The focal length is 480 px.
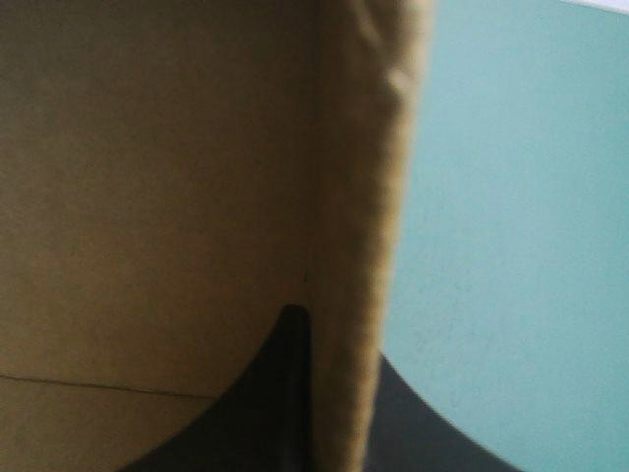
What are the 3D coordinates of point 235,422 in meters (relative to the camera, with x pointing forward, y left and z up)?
(0.071, 0.011, -0.030)

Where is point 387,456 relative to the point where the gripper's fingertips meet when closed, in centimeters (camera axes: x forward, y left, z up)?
(-6.0, -0.8, 0.1)

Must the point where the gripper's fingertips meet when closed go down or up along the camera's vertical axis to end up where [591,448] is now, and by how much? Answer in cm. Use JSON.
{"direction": "down", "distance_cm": 14.8}

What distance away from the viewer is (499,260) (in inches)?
15.93

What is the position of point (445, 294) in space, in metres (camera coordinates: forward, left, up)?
(0.387, -0.105, -0.065)

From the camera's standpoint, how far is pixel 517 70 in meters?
0.47

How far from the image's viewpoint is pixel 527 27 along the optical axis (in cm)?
48.6

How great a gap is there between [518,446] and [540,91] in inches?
12.28

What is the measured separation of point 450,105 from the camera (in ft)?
1.45

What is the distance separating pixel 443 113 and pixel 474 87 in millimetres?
45

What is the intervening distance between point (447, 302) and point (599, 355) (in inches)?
5.25

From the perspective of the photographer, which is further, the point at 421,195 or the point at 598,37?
the point at 598,37

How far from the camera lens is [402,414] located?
0.244ft

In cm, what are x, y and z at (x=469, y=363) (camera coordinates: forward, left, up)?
(37.4, -11.9, -11.5)

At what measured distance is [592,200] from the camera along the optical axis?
1.440ft

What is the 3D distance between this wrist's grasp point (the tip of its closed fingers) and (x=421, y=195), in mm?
303

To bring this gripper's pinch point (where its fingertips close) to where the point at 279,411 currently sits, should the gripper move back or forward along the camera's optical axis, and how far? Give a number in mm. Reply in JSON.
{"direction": "back", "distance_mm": 48}

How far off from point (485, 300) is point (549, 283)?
0.203ft

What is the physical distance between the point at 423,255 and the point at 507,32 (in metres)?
0.25

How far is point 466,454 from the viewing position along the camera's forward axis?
0.208 feet

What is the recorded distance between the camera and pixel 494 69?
1.518ft

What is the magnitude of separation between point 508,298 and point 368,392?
35.1cm

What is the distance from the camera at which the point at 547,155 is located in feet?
1.46
